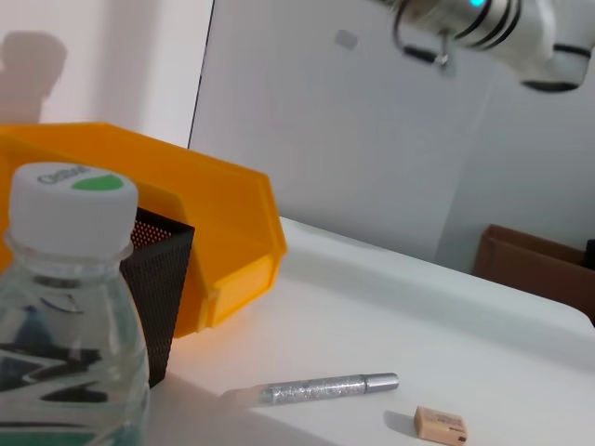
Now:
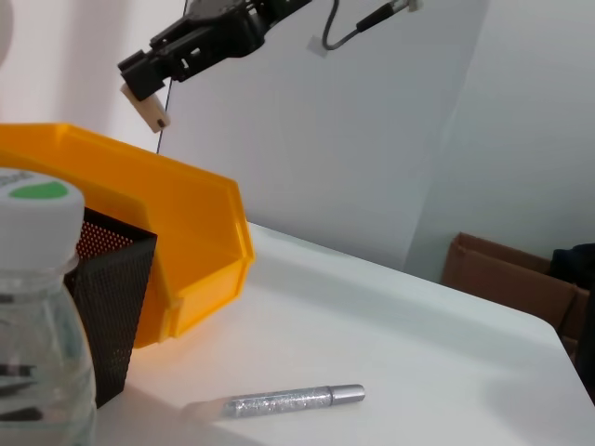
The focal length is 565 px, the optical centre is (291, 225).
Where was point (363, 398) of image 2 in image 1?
[396, 386]
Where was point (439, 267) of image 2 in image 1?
[470, 258]
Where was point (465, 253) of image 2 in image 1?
[496, 244]
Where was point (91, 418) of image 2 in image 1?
[145, 399]
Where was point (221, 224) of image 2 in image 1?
[254, 217]
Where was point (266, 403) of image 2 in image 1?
[302, 391]
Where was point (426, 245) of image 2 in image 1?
[456, 237]
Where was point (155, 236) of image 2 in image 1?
[193, 229]
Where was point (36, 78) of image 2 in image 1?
[73, 78]
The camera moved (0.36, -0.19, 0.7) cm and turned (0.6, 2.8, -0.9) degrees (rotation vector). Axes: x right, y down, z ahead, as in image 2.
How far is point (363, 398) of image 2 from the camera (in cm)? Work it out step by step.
Same point in image 1: (396, 386)
Lens distortion: small
Without the rotation = (396, 386) rotated by (-0.6, -2.8, 0.9) degrees = (365, 393)
Shift in y = 393 - 398 = -5 px, too small to triangulate
Estimated depth ≈ 42.7 cm
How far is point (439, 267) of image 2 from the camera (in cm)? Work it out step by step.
Same point in image 1: (470, 258)
Lens distortion: small
Without the rotation = (470, 258) rotated by (-0.6, -2.8, 0.9) degrees = (440, 266)
Shift in x = 440 - 439 = 1 px, too small to triangulate
Estimated depth ≈ 254.4 cm
